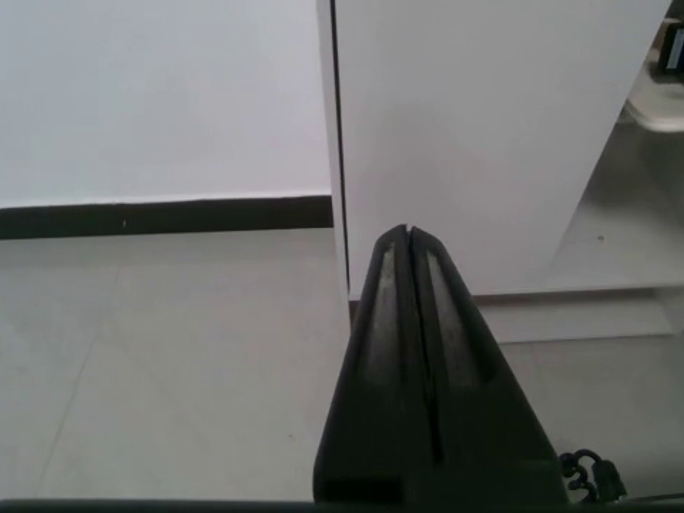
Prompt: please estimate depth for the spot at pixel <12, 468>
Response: 49.0 cm

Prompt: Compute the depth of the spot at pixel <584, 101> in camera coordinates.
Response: 30.3 cm

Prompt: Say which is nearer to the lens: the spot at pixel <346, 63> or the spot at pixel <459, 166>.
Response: The spot at pixel <346, 63>

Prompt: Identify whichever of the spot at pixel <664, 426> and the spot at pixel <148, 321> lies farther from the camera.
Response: The spot at pixel <148, 321>

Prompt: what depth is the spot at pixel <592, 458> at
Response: 45.8 cm

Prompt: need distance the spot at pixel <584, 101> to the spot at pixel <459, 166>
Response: 9.3 cm

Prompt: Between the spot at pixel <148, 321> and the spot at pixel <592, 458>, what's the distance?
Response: 52.8 cm

